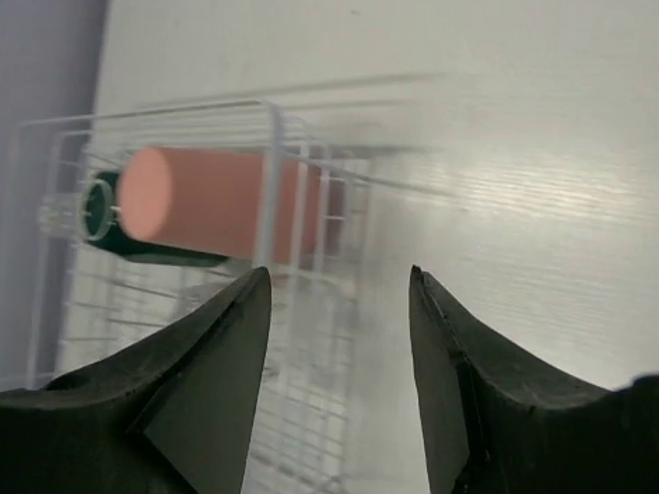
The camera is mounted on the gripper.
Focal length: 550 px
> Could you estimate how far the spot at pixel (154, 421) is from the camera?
2.7in.
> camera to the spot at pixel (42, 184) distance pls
28.8in.
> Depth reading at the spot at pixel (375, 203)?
16.4in.
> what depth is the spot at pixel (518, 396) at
2.6in.
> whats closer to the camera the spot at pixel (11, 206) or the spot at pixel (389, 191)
The spot at pixel (389, 191).
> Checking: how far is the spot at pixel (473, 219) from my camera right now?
14.3in.
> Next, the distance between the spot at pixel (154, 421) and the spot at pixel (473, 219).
12.5in.
